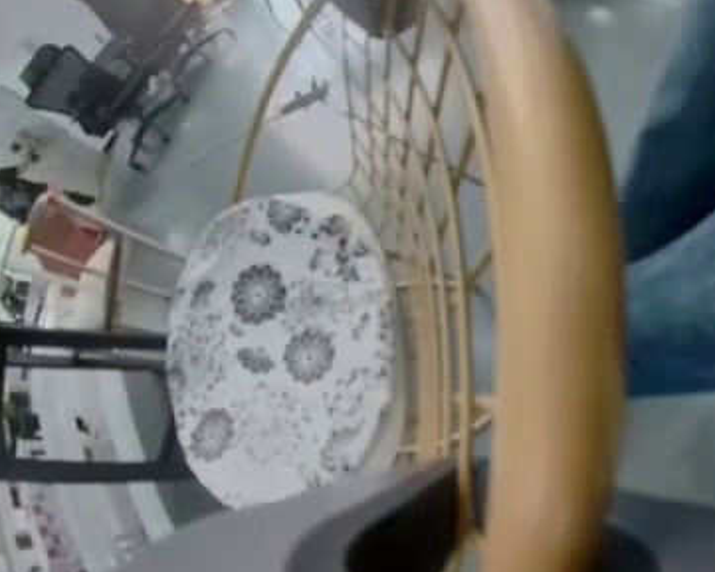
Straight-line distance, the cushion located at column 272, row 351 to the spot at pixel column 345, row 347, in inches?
4.9
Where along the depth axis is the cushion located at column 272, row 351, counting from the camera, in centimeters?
41.8
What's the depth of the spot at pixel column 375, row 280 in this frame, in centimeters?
33.9
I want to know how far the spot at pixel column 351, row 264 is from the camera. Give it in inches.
14.3
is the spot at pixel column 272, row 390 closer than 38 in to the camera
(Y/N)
Y
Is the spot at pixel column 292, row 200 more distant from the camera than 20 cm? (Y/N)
Y
